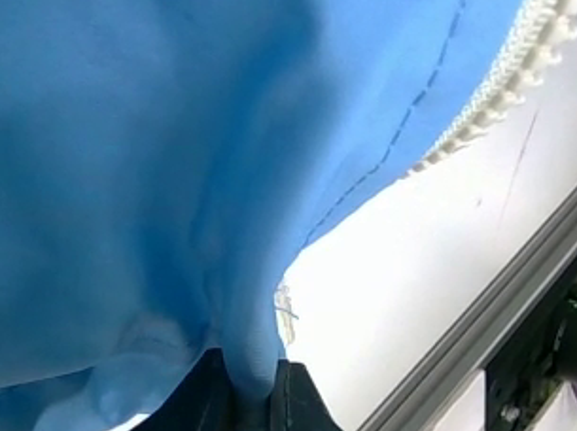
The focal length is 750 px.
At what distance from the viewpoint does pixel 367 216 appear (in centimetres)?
31.0

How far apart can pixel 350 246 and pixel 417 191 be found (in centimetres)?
5.0

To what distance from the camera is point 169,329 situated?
15.6 centimetres

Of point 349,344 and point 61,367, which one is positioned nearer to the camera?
point 61,367

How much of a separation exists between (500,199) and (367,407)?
0.14m

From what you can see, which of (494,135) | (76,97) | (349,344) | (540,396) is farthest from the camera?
(540,396)

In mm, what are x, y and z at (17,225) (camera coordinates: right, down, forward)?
(-58, 2, 158)

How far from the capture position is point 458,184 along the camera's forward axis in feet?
1.20

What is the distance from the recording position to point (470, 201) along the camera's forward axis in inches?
14.97

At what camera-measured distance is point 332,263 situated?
0.30 meters

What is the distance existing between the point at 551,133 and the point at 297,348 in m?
0.23

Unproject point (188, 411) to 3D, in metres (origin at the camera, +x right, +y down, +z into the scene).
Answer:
(-0.015, 0.029, 0.108)

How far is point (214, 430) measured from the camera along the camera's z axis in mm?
104

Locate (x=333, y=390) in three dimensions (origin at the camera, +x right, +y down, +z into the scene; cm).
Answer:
(2.0, 7.7, 32.1)

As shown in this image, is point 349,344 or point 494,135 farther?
point 494,135

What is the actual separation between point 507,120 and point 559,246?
5.19 inches

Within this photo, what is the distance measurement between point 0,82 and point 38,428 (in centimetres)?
8.1

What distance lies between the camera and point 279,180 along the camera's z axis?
0.442 feet

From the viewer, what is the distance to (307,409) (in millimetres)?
109

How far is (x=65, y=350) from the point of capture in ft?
0.53

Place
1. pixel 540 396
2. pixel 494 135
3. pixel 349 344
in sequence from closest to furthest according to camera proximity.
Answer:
pixel 349 344
pixel 494 135
pixel 540 396

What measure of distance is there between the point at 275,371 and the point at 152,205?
0.05m
